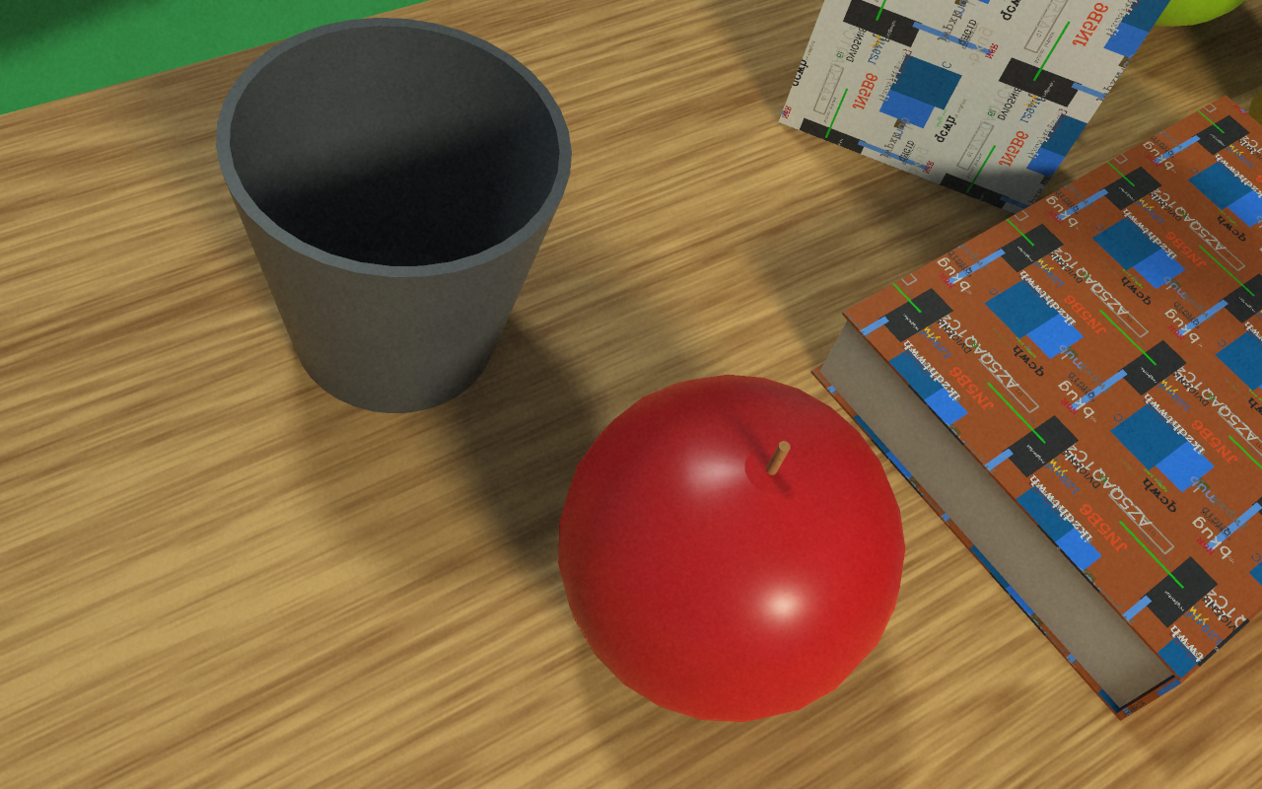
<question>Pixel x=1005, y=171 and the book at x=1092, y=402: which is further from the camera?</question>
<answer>pixel x=1005, y=171</answer>
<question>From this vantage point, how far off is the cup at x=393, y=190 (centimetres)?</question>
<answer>34.8</answer>
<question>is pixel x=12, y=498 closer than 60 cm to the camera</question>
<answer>yes</answer>
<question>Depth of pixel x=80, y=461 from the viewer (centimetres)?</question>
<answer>31.6</answer>
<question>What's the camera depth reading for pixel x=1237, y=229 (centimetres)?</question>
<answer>39.2</answer>
